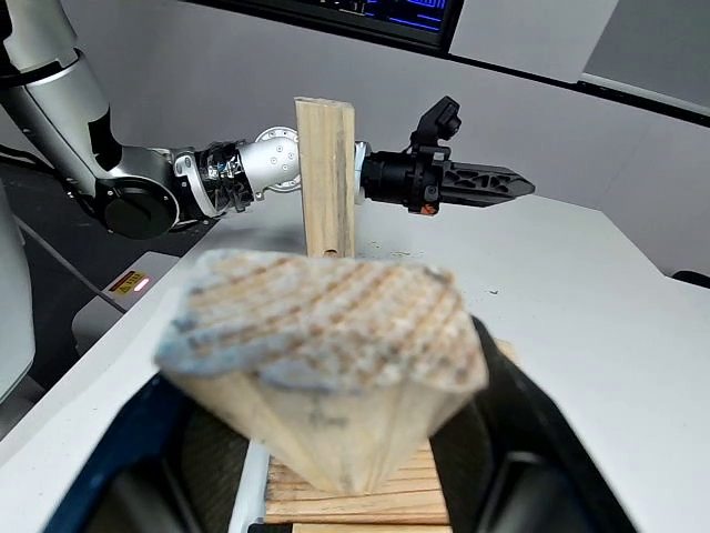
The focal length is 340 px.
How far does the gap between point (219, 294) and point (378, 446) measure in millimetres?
45

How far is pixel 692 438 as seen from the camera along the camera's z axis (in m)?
0.326

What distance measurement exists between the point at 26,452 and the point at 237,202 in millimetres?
261

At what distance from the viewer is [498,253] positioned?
54.4cm

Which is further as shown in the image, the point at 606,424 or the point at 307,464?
the point at 606,424

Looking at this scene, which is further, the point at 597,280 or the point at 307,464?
the point at 597,280

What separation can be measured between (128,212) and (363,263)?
343 millimetres

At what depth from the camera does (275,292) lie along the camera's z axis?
62 millimetres

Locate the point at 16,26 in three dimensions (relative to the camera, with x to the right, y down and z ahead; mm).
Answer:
(-233, -183, 224)

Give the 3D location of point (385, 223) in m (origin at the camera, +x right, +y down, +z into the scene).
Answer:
(0.064, -0.104, 0.566)

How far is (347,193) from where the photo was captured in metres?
0.282

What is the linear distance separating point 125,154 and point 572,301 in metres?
0.566

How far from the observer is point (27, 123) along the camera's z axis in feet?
0.872

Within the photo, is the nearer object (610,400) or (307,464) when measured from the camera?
(307,464)

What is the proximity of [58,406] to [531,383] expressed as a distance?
0.327m

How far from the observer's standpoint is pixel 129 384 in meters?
0.278

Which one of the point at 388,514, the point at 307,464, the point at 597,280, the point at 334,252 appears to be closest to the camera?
the point at 307,464

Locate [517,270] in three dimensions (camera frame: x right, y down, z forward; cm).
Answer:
(25.9, -2.3, 51.3)

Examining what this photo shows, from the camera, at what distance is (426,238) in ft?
1.793

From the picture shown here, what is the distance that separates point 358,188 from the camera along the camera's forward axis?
333 millimetres

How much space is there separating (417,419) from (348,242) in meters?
0.257

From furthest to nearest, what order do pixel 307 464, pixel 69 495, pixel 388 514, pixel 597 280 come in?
pixel 597 280 → pixel 388 514 → pixel 307 464 → pixel 69 495

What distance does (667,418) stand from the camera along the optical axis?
0.341m
